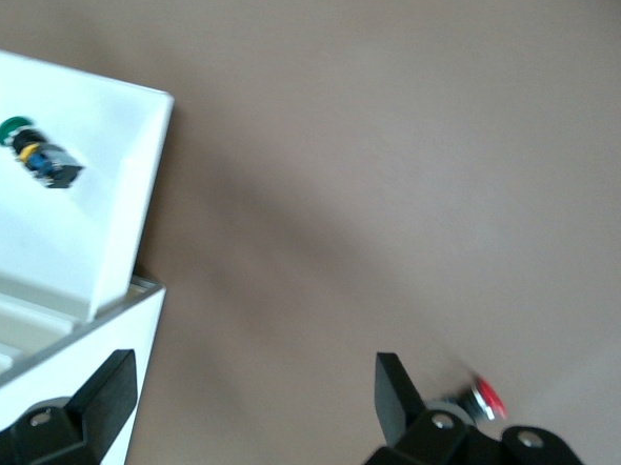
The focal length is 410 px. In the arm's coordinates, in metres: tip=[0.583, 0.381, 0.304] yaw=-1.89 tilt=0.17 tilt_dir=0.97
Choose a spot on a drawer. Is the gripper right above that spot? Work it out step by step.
Drawer: pixel (105, 214)
Going straight down, the gripper lands at: (319, 247)
Offset right in the image: about -0.221 m
Offset up in the image: about 0.044 m
Image right, in the arm's axes = (cos(yaw), sin(yaw)) = (cos(-1.89), sin(-1.89)) = (-0.314, -0.949)
Image up, in the arm's axes = (-sin(yaw), cos(yaw)) = (0.949, -0.314)
Move = offset right * image right + offset up * image up = -0.221 * (-0.314, -0.949) + 0.044 * (0.949, -0.314) = (0.111, 0.196) m
New position = tip + move = (0.583, 0.381) + (0.111, 0.196) = (0.694, 0.577) m
Distance to move = sqrt(0.111^2 + 0.196^2) = 0.225 m
Lined up (within 0.02 m)? 0.225 >= 0.02, so no
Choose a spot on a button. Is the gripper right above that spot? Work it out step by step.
Button: pixel (37, 150)
Going straight down, the gripper lands at: (319, 247)
Offset right in the image: about -0.265 m
Offset up in the image: about 0.108 m
Image right, in the arm's axes = (cos(yaw), sin(yaw)) = (cos(-1.89), sin(-1.89)) = (-0.314, -0.949)
Image up, in the arm's axes = (-sin(yaw), cos(yaw)) = (0.949, -0.314)
Move = offset right * image right + offset up * image up = -0.265 * (-0.314, -0.949) + 0.108 * (0.949, -0.314) = (0.186, 0.218) m
New position = tip + move = (0.583, 0.381) + (0.186, 0.218) = (0.769, 0.599) m
Distance to move = sqrt(0.186^2 + 0.218^2) = 0.287 m
Lined up (within 0.02 m)? 0.287 >= 0.02, so no
